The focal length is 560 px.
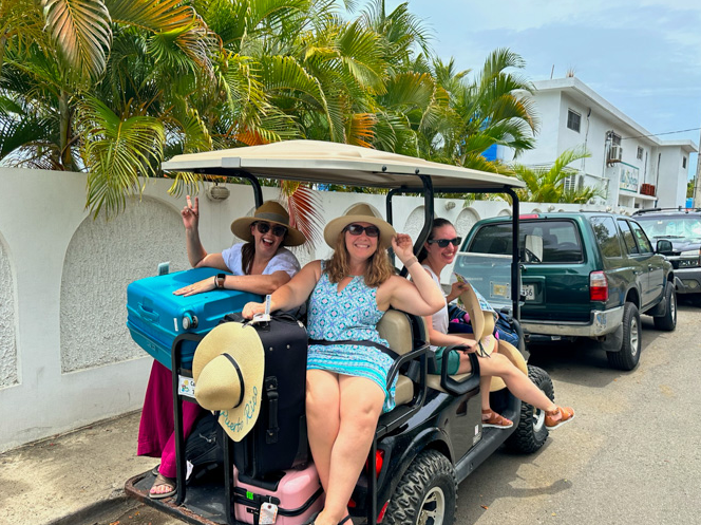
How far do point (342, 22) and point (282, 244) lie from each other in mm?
4028

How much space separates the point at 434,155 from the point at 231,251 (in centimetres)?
704

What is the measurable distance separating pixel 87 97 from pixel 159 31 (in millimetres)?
786

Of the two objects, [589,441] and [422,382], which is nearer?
[422,382]

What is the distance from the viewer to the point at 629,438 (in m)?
4.49

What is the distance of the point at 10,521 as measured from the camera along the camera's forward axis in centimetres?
317

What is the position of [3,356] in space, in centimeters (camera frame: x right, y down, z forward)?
(-242, 65, 394)

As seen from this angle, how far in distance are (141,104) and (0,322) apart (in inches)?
83.5

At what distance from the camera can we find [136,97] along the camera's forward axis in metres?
4.84

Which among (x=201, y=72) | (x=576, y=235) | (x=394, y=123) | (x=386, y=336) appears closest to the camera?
(x=386, y=336)

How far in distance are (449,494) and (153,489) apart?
1.46m

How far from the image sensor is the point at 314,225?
21.1ft

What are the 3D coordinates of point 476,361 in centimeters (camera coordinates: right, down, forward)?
(75, 59, 327)

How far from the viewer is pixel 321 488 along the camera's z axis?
2.41m

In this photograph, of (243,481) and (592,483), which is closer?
(243,481)

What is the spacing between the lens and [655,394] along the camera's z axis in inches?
219

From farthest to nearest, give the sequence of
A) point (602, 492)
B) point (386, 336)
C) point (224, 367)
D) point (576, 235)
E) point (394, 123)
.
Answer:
point (394, 123), point (576, 235), point (602, 492), point (386, 336), point (224, 367)

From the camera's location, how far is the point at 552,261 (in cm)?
590

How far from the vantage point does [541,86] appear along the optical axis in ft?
67.4

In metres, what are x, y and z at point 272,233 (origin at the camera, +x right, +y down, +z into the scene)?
(-0.46, -0.17, 3.31)

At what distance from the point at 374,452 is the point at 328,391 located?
0.33 metres

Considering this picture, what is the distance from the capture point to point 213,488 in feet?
8.90

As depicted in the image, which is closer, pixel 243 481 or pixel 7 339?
pixel 243 481
